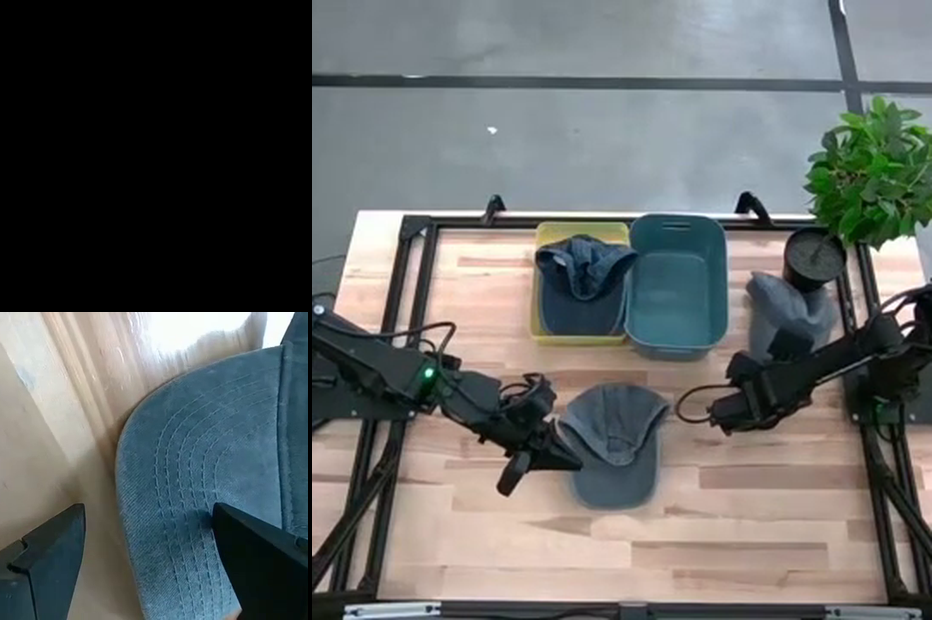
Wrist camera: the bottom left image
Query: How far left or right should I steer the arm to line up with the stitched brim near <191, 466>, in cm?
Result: right: 1.7 cm
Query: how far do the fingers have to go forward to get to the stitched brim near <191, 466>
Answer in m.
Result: 0.015 m
